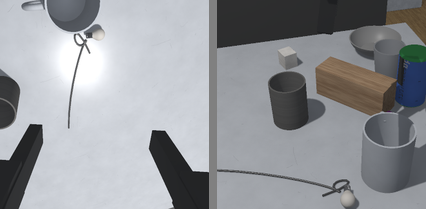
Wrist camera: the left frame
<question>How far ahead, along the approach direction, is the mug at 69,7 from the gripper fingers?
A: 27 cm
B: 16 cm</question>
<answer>A</answer>
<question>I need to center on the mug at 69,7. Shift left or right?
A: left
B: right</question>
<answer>A</answer>
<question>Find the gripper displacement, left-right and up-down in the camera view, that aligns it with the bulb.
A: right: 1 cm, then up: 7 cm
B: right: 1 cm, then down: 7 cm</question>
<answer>A</answer>
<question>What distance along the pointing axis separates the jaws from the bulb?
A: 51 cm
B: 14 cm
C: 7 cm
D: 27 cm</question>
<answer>D</answer>
